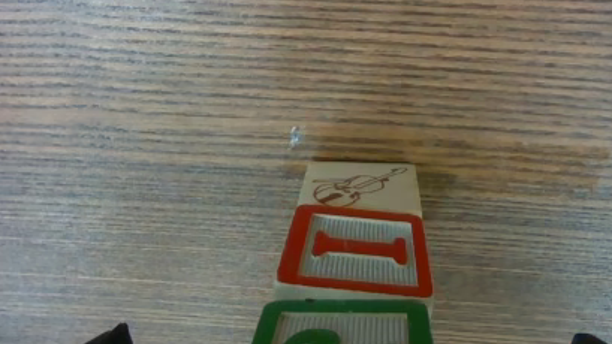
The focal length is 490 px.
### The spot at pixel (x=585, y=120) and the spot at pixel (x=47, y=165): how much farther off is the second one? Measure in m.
roughly 0.029m

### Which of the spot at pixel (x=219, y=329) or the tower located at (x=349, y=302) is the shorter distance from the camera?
the tower located at (x=349, y=302)

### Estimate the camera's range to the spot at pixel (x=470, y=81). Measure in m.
roughly 0.127m

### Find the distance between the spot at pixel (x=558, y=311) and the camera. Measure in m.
roughly 0.156m

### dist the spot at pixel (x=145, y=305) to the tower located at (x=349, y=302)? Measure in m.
roughly 0.113m

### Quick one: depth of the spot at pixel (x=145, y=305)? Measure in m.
roughly 0.177m

